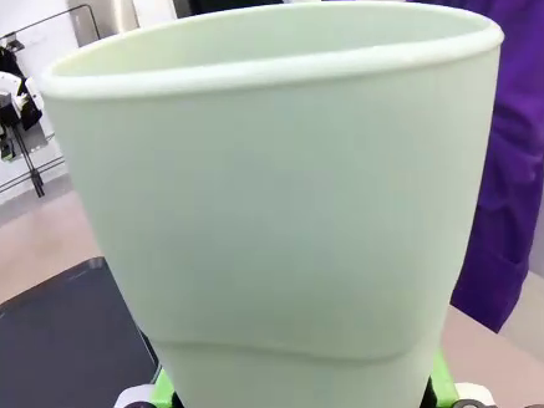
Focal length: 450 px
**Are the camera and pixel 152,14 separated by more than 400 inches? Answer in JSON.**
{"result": false}

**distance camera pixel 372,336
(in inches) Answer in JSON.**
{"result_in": 2.9}

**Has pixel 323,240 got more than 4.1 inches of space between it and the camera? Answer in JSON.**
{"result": false}

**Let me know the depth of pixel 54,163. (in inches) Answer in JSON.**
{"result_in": 150.1}

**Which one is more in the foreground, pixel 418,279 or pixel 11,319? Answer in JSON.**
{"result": "pixel 418,279"}

